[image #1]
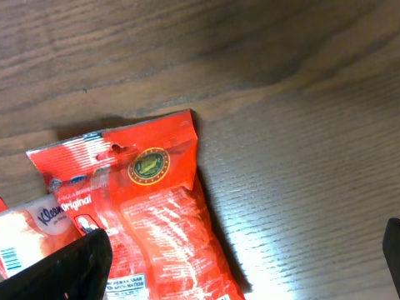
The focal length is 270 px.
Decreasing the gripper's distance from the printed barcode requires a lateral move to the left.
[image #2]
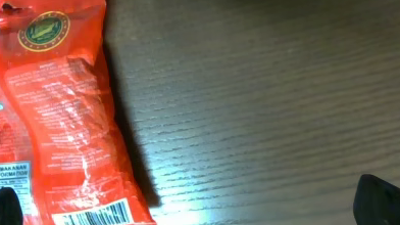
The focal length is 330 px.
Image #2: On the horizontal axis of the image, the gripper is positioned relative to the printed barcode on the right.
